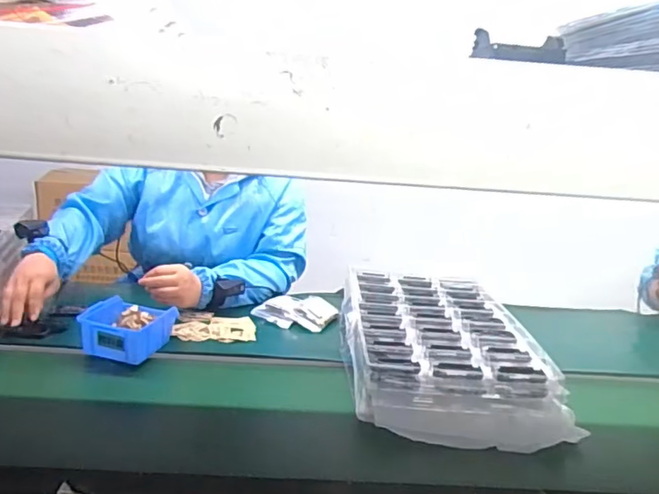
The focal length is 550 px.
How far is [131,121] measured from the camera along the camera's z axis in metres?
0.21

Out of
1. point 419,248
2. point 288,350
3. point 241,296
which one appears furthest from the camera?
point 419,248

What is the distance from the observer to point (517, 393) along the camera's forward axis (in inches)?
31.47

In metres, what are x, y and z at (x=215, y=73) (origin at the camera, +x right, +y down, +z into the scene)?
(-0.044, -0.067, 0.209)

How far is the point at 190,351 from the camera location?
952 mm

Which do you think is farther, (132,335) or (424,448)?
(132,335)

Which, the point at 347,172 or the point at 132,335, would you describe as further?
the point at 132,335

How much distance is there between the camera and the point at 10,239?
1047mm

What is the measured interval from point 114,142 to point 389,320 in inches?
31.25

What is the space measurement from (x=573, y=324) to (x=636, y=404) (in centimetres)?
29.8

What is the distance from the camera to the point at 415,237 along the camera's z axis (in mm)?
2306

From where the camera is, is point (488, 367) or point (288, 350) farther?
point (288, 350)

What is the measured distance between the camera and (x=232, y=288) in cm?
110.9

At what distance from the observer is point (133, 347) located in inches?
34.21

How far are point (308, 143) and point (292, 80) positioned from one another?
25 millimetres

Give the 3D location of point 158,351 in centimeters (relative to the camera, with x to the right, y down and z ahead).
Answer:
(-29.1, 17.7, 92.3)

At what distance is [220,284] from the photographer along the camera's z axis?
43.26 inches

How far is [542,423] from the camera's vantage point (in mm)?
765

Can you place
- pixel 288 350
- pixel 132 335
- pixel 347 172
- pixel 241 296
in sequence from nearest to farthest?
pixel 347 172
pixel 132 335
pixel 288 350
pixel 241 296

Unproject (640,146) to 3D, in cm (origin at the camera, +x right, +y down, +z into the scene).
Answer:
(13.2, -4.3, 24.1)

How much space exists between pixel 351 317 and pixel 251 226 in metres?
0.38

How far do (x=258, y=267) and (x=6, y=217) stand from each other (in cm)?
63.5

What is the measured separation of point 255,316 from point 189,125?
88.3 centimetres
